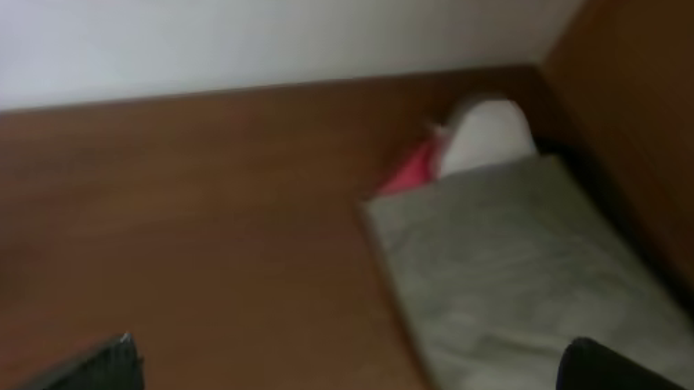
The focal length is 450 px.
fingertip-to-khaki lateral offset ... 164mm to the right
the khaki depth along approach from the gripper tips ... 259mm
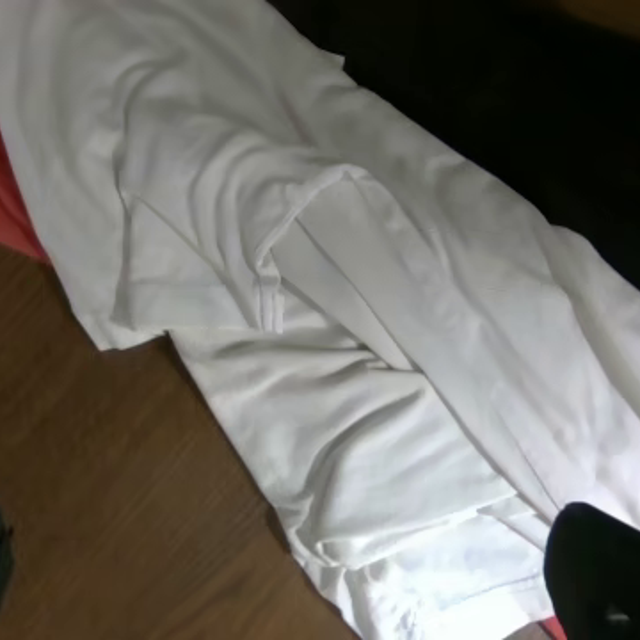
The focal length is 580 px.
fingertip-to-white garment located at 390,356 lateral offset ... 53mm to the right
the white garment located at 390,356 depth along approach from the gripper tips ... 173mm
